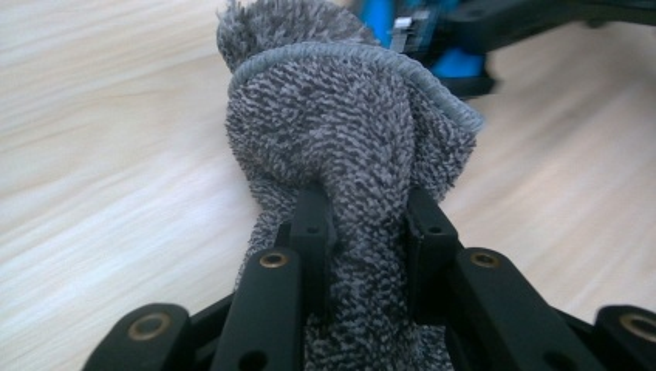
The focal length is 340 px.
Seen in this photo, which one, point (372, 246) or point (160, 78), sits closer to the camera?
point (372, 246)

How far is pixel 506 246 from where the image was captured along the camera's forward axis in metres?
0.151

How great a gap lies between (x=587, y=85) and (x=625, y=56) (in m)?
0.041

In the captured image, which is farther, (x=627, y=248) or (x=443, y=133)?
(x=627, y=248)

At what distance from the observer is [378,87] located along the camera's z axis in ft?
0.269

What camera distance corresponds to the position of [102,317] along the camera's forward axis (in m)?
0.114

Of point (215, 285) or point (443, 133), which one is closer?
point (443, 133)

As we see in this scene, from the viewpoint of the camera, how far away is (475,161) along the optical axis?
159mm

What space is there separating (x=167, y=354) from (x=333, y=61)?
68 mm

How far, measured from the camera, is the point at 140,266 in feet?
0.394

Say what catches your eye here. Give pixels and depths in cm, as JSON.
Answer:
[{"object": "cloth", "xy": [348, 155], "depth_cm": 7.8}]

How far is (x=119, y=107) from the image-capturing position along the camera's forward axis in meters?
0.134

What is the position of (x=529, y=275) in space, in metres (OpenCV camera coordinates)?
(0.091, 0.041, 0.149)

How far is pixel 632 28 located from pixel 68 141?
0.312m

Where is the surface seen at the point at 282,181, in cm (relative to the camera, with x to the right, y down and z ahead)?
(-1.2, -0.1, 9.0)

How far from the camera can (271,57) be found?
0.081 meters

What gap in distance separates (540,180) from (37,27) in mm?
234

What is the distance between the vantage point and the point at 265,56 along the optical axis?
8.1cm
